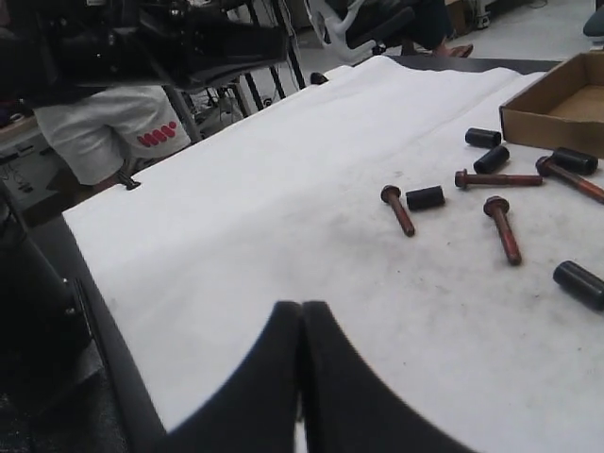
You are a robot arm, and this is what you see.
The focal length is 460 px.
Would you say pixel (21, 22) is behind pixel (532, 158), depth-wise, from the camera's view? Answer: No.
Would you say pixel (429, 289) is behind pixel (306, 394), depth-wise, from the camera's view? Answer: Yes.
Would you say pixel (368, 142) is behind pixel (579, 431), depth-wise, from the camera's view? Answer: Yes.
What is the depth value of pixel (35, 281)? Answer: Roughly 443 millimetres.
